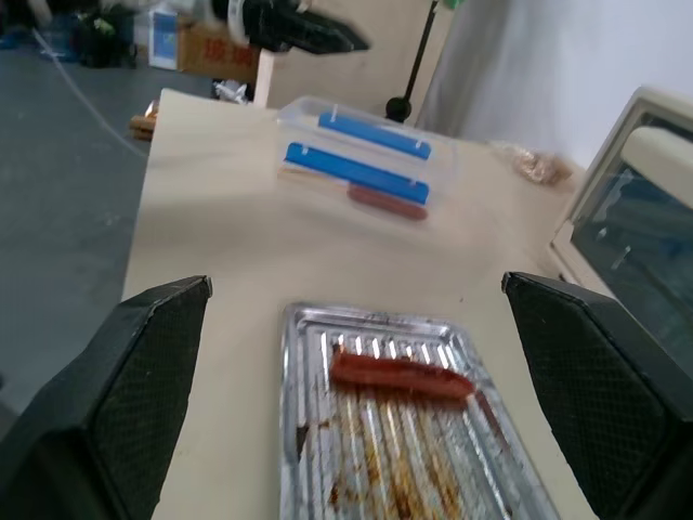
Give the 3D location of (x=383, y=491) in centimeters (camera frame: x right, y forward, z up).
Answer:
(2.3, 22.0, -12.0)

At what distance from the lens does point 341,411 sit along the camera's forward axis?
0.25 m

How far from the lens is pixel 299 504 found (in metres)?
0.20

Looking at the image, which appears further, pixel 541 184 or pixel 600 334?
pixel 541 184

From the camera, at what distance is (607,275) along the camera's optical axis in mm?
387

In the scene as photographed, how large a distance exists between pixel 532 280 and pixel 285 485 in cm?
17.7

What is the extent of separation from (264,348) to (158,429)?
0.22 meters

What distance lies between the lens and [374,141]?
0.56 meters

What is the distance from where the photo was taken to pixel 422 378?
0.882 ft

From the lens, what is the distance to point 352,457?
0.23 m

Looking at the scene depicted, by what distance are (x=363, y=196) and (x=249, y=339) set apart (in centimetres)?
24.8

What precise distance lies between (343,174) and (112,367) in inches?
15.64

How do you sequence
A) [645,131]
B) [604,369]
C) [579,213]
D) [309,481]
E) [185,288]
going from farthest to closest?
[579,213] > [645,131] > [309,481] > [185,288] > [604,369]

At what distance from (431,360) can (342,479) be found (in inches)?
4.44

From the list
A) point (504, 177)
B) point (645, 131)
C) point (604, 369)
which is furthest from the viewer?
point (504, 177)

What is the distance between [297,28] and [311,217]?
0.609ft

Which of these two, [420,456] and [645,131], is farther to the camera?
[645,131]

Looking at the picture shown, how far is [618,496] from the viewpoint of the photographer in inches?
2.45

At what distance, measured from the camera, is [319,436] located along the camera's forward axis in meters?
0.24

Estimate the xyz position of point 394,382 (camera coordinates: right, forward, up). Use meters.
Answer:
(0.035, 0.268, -0.078)

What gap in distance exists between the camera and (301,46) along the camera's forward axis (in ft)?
1.18

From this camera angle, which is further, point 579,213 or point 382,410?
point 579,213

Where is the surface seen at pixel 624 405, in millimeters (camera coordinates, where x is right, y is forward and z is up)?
(42, 62, -22)
